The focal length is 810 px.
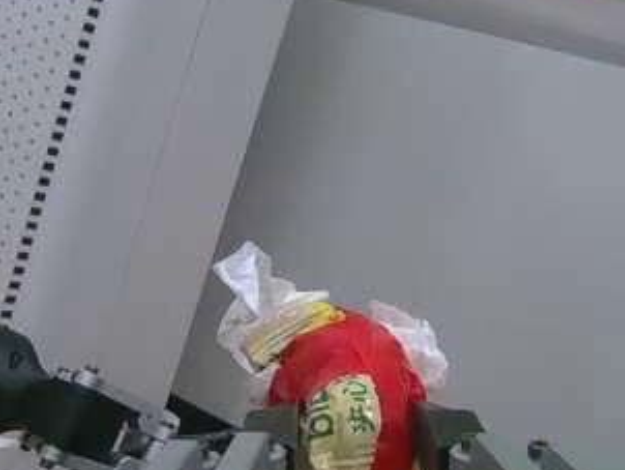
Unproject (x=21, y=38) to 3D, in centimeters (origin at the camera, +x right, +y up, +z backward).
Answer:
(-25.9, 17.5, -72.4)

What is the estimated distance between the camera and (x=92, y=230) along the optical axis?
2.454 ft

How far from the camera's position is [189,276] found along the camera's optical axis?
92.8cm

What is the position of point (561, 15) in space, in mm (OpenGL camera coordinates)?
(311, 273, -1005)

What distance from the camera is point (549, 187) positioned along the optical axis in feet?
3.29

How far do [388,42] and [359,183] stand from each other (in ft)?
0.64

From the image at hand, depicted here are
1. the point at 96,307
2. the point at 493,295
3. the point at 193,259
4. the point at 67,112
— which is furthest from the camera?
the point at 493,295

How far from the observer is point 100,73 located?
70.3 centimetres

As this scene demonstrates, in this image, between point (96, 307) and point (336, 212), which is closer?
point (96, 307)

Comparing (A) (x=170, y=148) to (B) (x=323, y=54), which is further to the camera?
(B) (x=323, y=54)

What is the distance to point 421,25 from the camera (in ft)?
3.55

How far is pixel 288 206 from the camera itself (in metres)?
1.16

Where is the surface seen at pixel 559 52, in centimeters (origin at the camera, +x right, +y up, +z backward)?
(30.8, 22.7, -100.5)

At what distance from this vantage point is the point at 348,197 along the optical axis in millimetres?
1119

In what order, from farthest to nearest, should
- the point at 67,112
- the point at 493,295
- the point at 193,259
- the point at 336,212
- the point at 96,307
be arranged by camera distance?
the point at 336,212 > the point at 493,295 > the point at 193,259 > the point at 96,307 > the point at 67,112

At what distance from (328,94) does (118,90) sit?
0.47 metres

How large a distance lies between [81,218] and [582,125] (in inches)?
24.02

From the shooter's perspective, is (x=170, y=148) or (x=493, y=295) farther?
(x=493, y=295)

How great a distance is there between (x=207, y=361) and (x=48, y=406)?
34.77 inches

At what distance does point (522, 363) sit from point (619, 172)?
0.26m

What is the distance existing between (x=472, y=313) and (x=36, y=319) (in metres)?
0.55

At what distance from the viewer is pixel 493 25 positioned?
1.04 metres

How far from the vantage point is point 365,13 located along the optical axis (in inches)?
43.96
